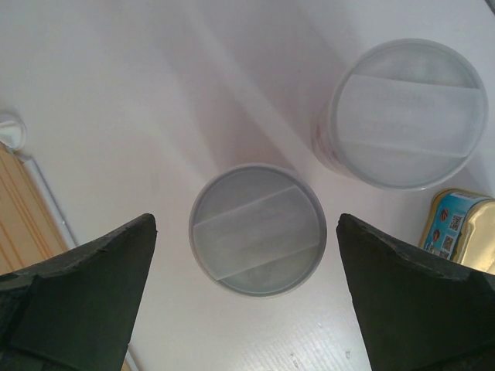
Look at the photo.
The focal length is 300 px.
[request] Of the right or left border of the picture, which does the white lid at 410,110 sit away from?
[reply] left
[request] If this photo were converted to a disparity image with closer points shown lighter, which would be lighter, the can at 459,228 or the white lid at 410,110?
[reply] the white lid
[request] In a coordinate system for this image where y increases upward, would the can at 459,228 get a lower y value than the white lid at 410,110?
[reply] yes
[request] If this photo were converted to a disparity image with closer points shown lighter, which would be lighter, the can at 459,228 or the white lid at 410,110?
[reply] the white lid
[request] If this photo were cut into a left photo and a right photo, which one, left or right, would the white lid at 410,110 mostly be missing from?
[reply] left
